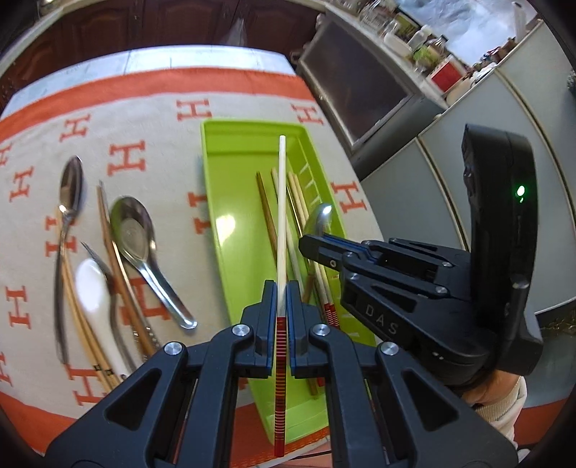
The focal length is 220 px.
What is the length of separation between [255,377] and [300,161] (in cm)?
22.5

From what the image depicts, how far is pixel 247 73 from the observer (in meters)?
0.310

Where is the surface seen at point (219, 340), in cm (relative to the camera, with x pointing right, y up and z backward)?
(-2.3, -4.2, -7.1)

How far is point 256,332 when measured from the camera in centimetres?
7.8

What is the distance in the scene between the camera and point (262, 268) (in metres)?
0.206

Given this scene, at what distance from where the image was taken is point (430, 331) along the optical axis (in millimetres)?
67

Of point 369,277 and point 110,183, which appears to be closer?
point 369,277

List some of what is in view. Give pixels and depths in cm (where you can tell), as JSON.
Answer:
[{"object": "green tray", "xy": [223, 202], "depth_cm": 21.4}, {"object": "orange-and-cream H-patterned cloth", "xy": [151, 119], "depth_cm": 21.7}, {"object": "cream chopstick", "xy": [282, 216], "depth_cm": 15.1}, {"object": "white spoon", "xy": [92, 284]}]

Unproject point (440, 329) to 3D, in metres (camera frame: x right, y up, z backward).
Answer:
(0.064, -0.042, -0.066)

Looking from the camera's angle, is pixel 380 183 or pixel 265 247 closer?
pixel 265 247

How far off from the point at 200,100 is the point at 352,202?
0.250 m

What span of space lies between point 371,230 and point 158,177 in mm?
264

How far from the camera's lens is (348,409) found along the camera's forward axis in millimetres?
41

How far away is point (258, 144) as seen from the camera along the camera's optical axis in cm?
24.0

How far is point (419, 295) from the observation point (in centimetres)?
9.0

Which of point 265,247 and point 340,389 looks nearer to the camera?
point 340,389

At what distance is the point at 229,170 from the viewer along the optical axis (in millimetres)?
229

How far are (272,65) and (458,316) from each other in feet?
1.538
